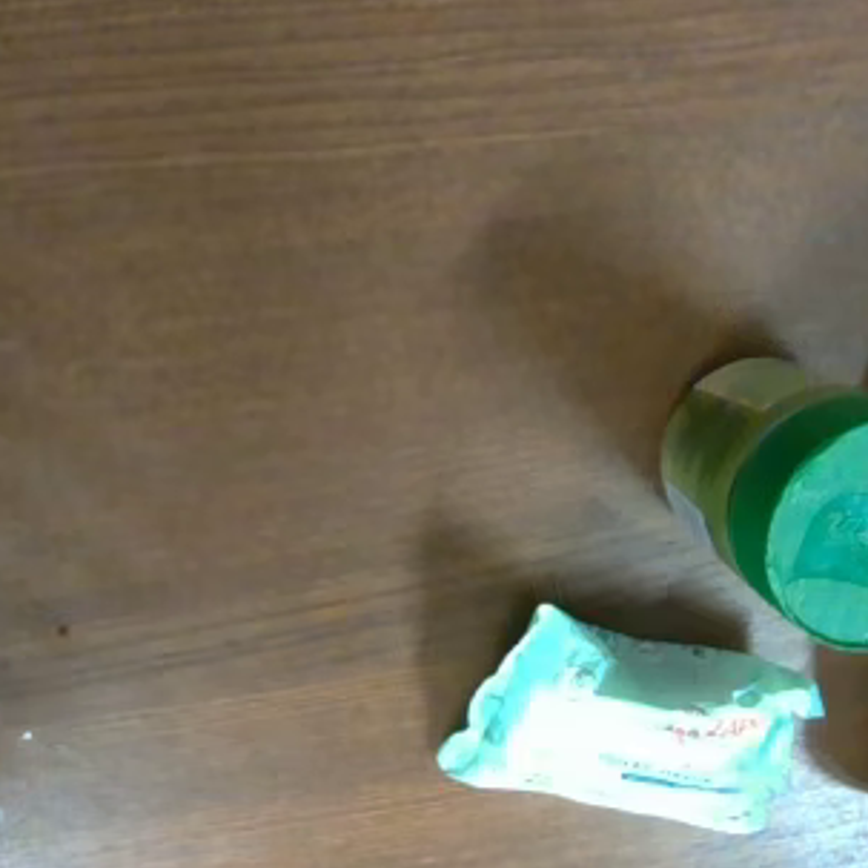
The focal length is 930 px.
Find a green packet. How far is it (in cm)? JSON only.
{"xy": [620, 723], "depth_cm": 30.0}
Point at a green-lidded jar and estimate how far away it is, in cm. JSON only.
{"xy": [829, 491], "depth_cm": 23.9}
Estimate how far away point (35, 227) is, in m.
0.28
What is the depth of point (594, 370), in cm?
31.2
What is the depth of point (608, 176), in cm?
29.9
